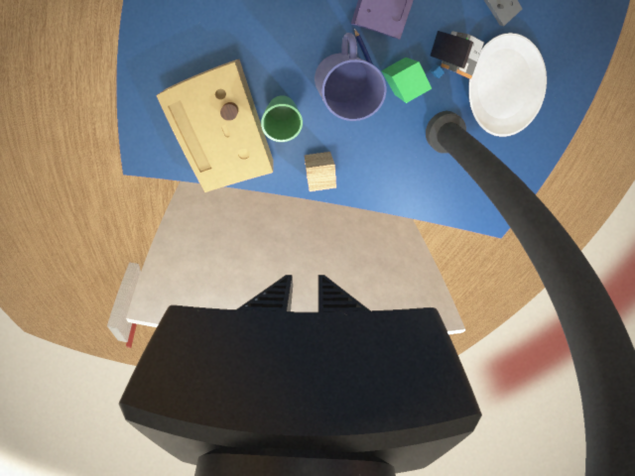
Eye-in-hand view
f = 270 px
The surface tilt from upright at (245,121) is 90°.
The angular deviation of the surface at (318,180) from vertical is 90°.
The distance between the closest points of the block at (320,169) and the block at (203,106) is 5.9 centimetres.
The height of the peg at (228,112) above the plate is 1.3 centimetres.
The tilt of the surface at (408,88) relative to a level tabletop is 0°.
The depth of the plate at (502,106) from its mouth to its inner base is 1.9 centimetres.
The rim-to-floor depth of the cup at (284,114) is 7.2 centimetres.
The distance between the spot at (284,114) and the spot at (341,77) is 11.6 centimetres.
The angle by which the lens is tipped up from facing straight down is 45°.
